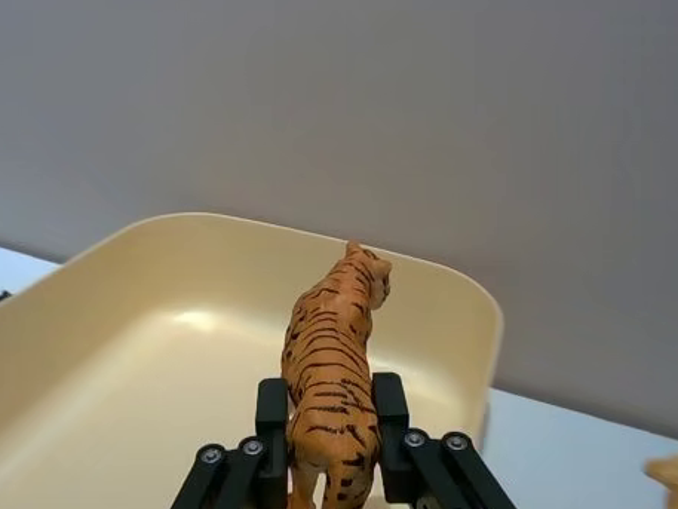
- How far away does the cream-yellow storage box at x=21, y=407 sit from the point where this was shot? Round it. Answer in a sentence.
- The cream-yellow storage box at x=21, y=407 sits about 32 cm away.
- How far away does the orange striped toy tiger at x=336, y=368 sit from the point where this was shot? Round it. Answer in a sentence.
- The orange striped toy tiger at x=336, y=368 sits about 17 cm away.
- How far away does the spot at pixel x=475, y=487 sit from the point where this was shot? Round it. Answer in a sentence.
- The spot at pixel x=475, y=487 sits about 14 cm away.
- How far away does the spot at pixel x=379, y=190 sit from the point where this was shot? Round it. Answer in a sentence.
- The spot at pixel x=379, y=190 sits about 35 cm away.
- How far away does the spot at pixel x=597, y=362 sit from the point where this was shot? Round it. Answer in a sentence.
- The spot at pixel x=597, y=362 sits about 36 cm away.
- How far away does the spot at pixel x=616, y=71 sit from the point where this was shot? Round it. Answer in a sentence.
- The spot at pixel x=616, y=71 sits about 27 cm away.
